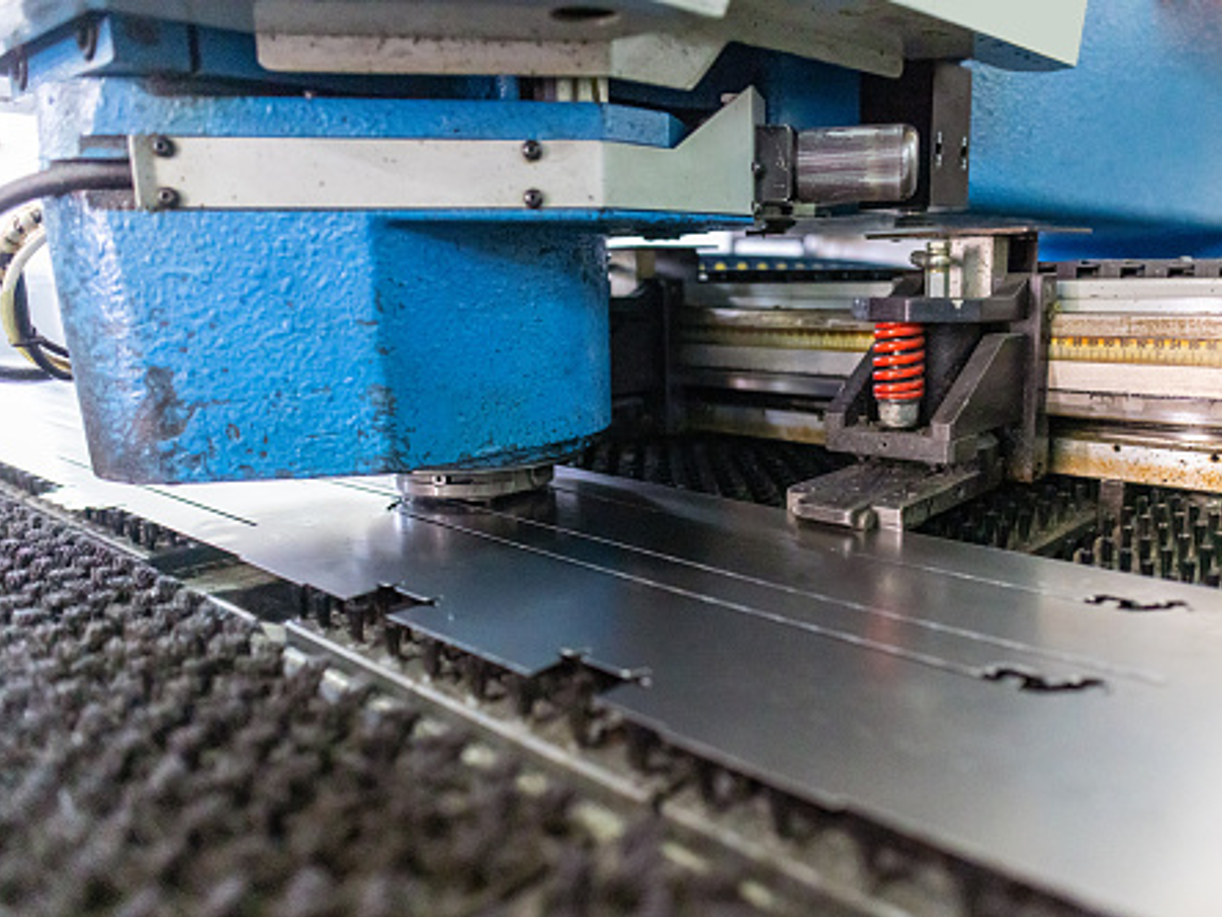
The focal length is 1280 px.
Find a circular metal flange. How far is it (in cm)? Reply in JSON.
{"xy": [474, 483], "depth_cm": 85.7}
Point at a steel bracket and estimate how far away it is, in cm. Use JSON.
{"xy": [455, 172], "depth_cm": 68.5}
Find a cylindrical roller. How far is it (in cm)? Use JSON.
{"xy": [857, 163], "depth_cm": 77.6}
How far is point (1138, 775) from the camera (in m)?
0.520
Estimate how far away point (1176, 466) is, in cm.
95.6
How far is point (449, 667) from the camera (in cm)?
63.8
